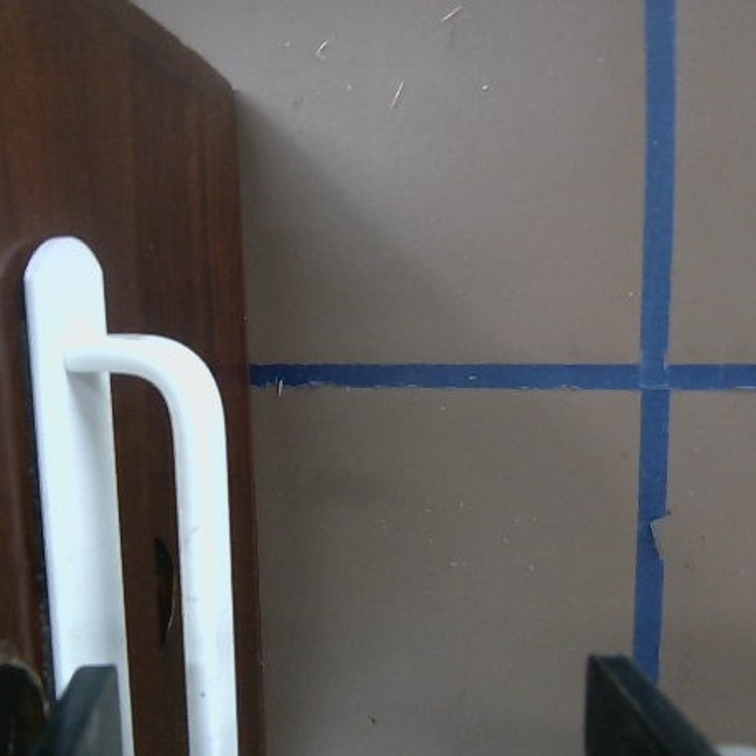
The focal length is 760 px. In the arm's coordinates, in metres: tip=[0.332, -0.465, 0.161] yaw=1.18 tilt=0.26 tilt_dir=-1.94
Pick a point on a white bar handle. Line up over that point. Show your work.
White bar handle: at (73, 347)
Spot straight below the gripper: (420, 500)
Error right in the image ≈ -0.058 m
Error up in the image ≈ 0.069 m
Image right, in the arm's axes = (cos(yaw), sin(yaw)) = (cos(1.18), sin(1.18)) = (0.381, 0.925)
Image up, in the arm's axes = (-sin(yaw), cos(yaw)) = (-0.925, 0.381)
Move = error right × image right + error up × image up = -0.058 × (0.381, 0.925) + 0.069 × (-0.925, 0.381) = (-0.086, -0.027) m
Target = tip + move = (0.332, -0.465) + (-0.086, -0.027) = (0.246, -0.492) m
Length of the move = √((-0.086)² + (-0.027)²) = 0.090 m
Lined up before the move (within 0.02 m)? 0.090 ≥ 0.02, so no
